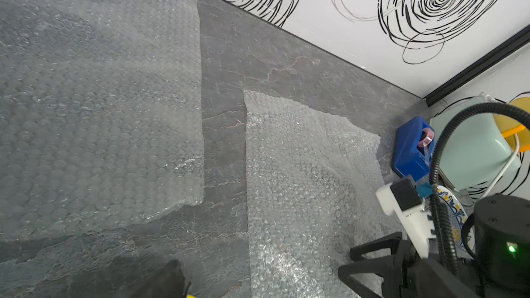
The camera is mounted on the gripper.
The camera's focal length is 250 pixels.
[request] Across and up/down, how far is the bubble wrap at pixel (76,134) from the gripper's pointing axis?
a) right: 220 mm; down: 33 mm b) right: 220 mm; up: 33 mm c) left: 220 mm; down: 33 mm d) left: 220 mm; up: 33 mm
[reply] c) left: 220 mm; down: 33 mm
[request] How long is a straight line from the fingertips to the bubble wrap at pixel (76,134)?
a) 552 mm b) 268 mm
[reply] b) 268 mm
